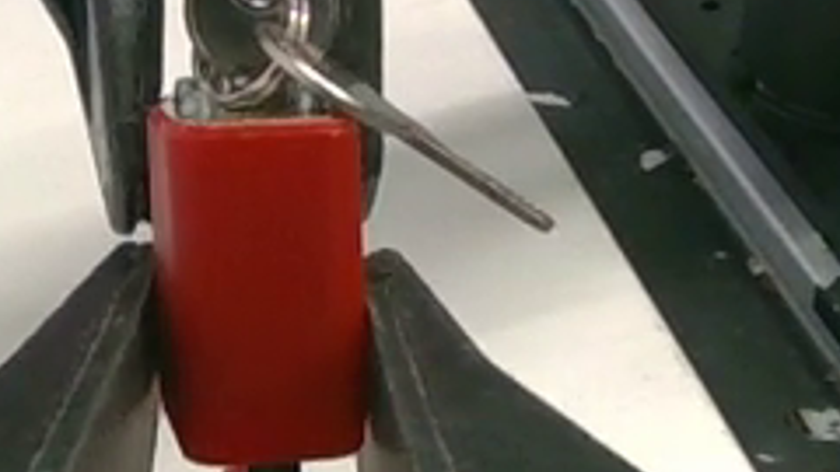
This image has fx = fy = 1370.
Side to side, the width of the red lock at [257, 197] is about 0.018 m.
